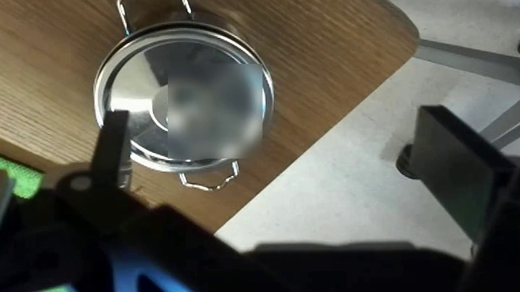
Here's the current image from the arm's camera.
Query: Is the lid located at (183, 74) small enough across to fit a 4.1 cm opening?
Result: no
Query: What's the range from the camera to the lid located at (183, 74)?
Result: 28.1 cm
